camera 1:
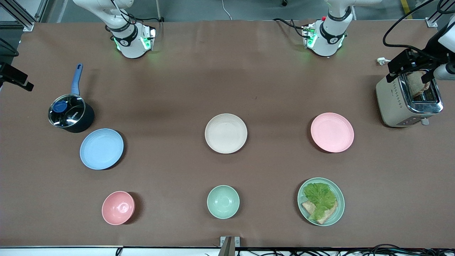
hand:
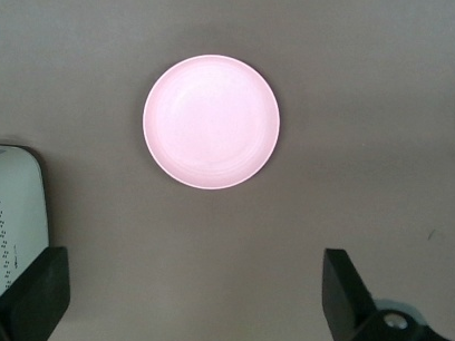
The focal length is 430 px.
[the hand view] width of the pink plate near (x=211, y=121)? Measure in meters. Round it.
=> 0.20 m
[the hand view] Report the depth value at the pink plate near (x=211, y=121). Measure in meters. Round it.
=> 0.65 m
